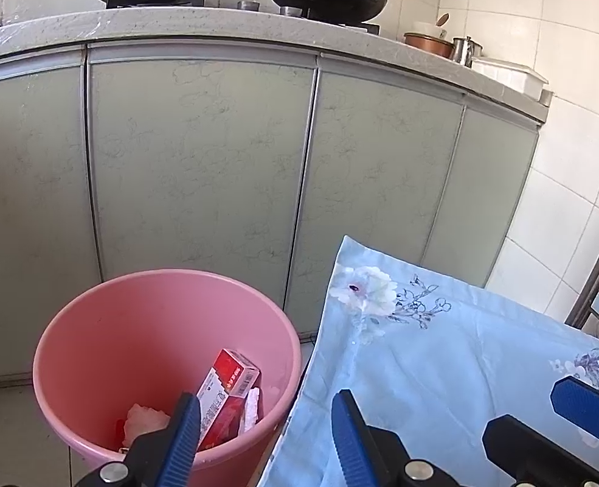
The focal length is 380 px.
sensor-to-pixel <497, 394> distance: 303 millimeters
pixel <166, 341> depth (from camera): 387 millimeters
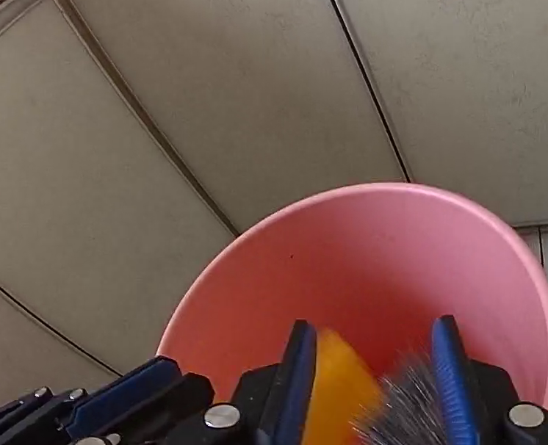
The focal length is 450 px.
sensor-to-pixel <280, 396> distance: 92 millimeters
pixel <357, 169> depth (from camera): 692 millimeters
